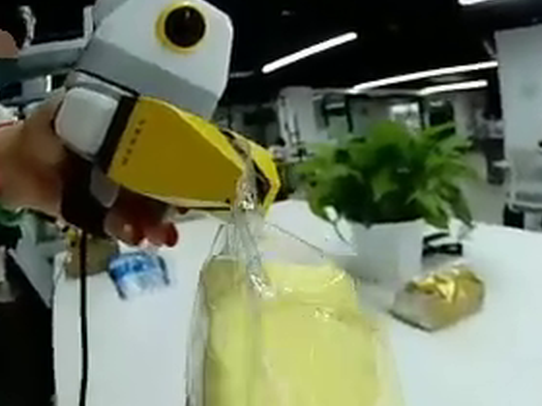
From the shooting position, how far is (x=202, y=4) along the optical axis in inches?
7.67

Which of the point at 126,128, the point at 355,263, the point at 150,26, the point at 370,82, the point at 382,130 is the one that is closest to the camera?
the point at 126,128

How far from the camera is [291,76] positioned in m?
5.672

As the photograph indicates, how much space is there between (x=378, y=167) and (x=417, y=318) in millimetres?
278

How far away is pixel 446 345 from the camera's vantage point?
1.698 feet

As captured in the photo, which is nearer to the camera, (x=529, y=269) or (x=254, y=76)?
(x=529, y=269)

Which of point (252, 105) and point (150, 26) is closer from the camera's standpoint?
point (150, 26)

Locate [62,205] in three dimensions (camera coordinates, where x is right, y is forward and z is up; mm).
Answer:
(-118, 211, 1)

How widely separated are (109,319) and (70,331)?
0.088 metres

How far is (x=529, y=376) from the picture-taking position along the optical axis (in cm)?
39.7

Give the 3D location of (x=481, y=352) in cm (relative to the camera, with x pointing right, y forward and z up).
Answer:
(28.5, 47.6, -19.9)

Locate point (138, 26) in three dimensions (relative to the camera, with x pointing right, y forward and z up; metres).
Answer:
(-0.065, 0.181, 0.088)

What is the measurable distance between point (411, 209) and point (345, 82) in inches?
205.47

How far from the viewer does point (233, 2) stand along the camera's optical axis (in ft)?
13.696

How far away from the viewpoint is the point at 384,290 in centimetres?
74.4

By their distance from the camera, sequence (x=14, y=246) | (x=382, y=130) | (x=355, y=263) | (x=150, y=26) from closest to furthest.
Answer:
(x=150, y=26), (x=382, y=130), (x=355, y=263), (x=14, y=246)

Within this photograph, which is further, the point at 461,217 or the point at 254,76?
the point at 254,76

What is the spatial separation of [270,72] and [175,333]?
5381mm

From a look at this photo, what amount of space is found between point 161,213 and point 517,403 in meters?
0.431

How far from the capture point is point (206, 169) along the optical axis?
0.328 feet

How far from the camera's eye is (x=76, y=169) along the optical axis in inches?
7.75

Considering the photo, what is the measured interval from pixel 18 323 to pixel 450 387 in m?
1.048

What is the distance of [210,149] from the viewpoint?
100mm
